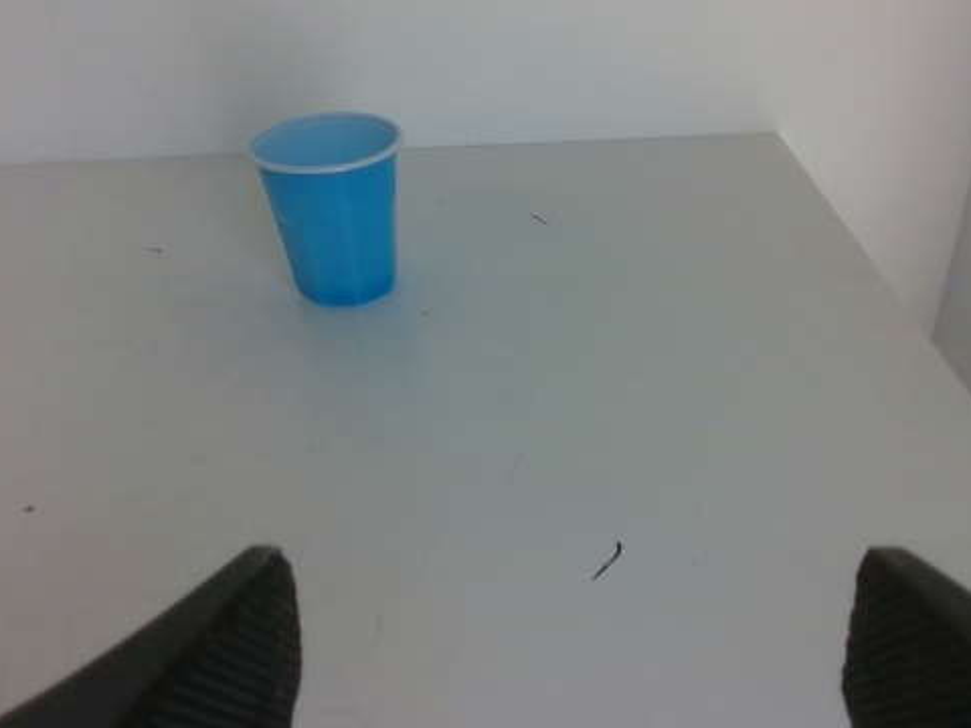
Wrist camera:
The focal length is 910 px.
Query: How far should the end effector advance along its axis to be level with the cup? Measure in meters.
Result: The cup is 0.324 m ahead.
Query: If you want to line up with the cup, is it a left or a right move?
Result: Going by the photo, left.
